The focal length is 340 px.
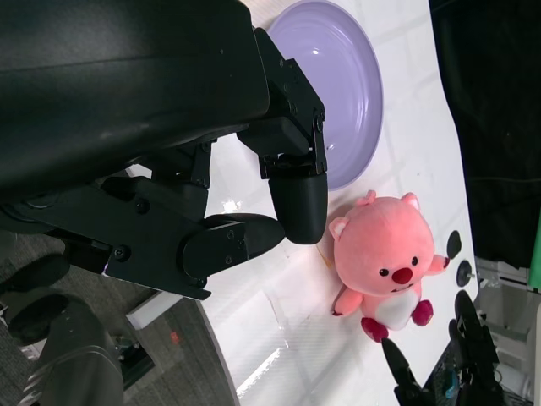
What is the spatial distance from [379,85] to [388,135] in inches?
3.42

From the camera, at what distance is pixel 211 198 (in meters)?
0.314

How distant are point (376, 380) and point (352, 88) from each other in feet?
1.506

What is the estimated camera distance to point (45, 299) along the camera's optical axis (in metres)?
0.579

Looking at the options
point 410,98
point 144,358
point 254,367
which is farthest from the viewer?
point 144,358

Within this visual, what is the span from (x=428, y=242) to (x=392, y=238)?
4.9cm

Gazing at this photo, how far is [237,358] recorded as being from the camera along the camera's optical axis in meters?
0.354

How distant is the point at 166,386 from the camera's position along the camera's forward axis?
1.094 m

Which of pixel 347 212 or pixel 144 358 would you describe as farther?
pixel 144 358

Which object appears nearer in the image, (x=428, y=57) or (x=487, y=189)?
(x=428, y=57)

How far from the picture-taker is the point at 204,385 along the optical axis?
1.186 metres

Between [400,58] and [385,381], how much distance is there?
521 millimetres

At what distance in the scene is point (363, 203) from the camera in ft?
1.322

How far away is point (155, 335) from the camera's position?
1.048 meters

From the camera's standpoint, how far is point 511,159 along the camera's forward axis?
0.843 m

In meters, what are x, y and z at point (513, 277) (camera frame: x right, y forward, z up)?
(0.715, 0.994, -0.222)

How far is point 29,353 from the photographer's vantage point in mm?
532

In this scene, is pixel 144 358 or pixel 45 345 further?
pixel 144 358

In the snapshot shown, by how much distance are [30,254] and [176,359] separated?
1.823 ft

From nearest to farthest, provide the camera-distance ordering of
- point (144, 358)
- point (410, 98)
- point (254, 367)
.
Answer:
point (254, 367)
point (410, 98)
point (144, 358)

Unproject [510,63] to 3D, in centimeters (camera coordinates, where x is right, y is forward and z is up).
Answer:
(52.5, 74.0, 31.1)

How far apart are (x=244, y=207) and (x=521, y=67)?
2.501ft

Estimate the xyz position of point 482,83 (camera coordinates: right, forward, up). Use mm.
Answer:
(500, 801, 289)
